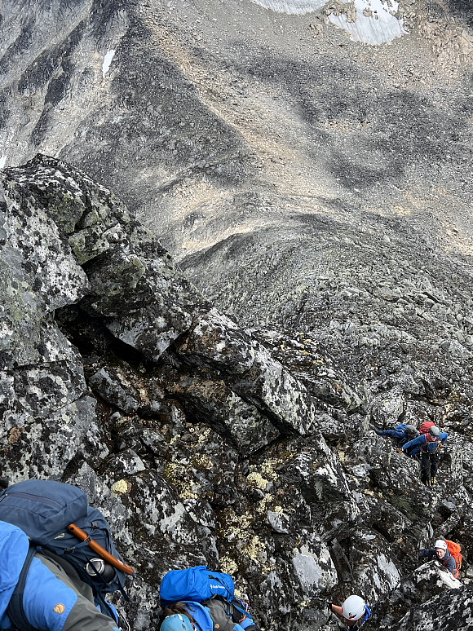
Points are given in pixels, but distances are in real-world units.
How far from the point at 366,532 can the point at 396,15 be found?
6205 cm

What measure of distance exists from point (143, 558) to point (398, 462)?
8.42 metres

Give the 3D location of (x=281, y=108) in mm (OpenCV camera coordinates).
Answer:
(4016, -18415, 47920)

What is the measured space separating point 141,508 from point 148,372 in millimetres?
2916

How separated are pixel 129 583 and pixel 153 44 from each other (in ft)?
170

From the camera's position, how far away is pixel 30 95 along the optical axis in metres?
57.7

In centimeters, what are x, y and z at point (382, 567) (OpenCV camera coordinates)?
(283, 486, 982)

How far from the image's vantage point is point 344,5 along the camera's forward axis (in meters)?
59.4

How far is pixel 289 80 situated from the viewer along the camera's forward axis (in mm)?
50882

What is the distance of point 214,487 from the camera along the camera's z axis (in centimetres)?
914

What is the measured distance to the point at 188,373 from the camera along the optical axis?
403 inches

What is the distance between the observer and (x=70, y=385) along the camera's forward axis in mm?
8431

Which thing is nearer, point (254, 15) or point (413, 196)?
point (413, 196)

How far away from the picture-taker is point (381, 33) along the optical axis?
186 ft

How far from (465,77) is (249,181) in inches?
1089

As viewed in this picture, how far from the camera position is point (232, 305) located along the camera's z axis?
2688 centimetres

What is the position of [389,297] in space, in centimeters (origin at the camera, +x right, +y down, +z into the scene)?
(718, -79, 2474)

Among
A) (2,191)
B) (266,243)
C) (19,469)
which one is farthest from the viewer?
(266,243)

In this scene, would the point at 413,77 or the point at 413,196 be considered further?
the point at 413,77

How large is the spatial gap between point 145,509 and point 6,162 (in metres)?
56.5

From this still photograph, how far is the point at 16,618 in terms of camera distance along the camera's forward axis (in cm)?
429

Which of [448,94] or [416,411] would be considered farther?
[448,94]

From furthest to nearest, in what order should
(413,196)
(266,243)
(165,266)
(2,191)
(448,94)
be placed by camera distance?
(448,94) → (413,196) → (266,243) → (165,266) → (2,191)
